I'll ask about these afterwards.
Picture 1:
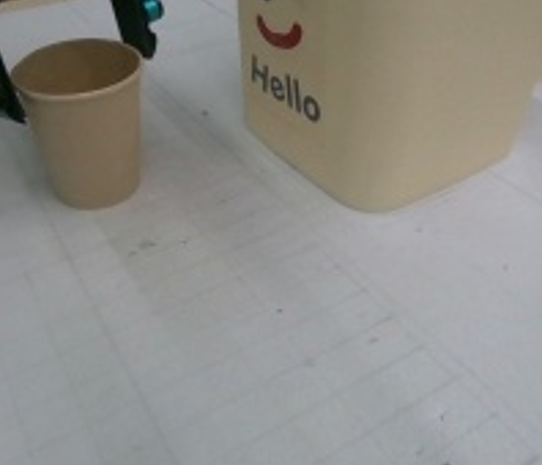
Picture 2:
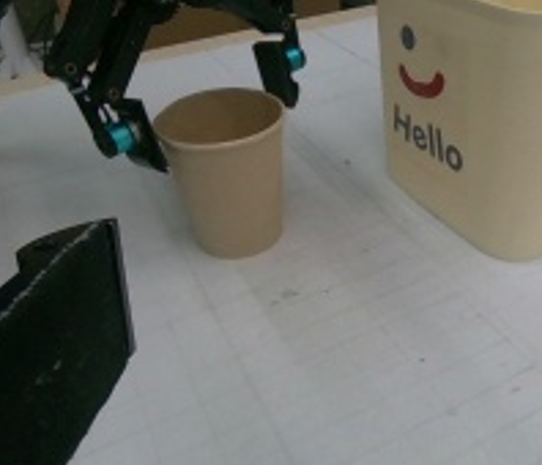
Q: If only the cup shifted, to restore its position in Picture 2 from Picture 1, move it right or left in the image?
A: right
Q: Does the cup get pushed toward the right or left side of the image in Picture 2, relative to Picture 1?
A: right
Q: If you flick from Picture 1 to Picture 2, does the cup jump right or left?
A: right
